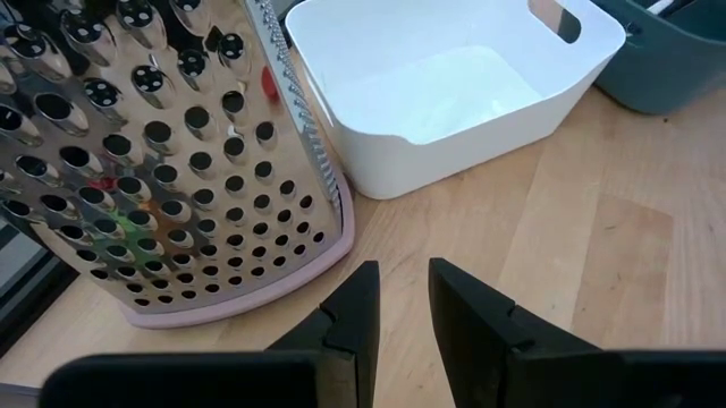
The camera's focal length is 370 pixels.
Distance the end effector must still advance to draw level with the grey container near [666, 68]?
6.8in
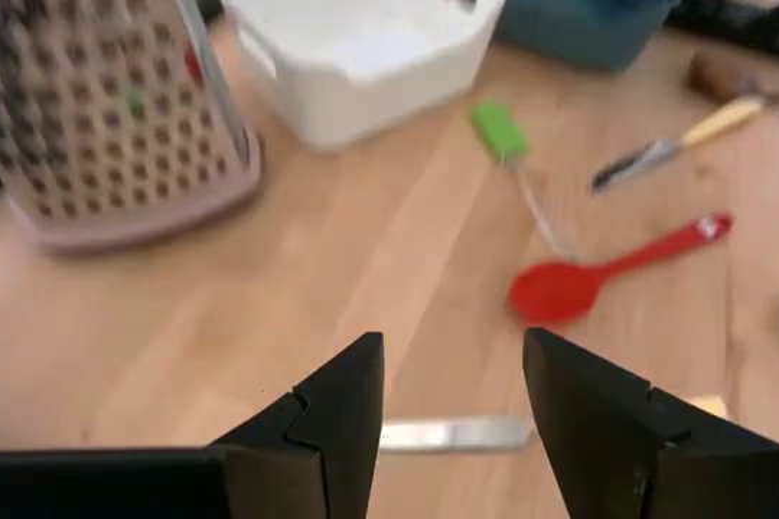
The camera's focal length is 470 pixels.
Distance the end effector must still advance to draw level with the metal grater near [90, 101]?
5.5in
